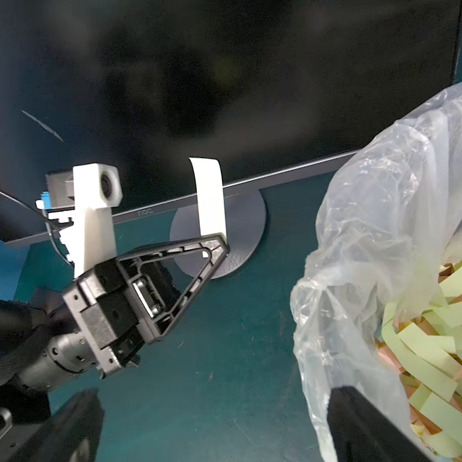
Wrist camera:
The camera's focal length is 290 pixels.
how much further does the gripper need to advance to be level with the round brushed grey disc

roughly 407 millimetres

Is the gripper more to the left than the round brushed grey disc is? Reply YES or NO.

YES

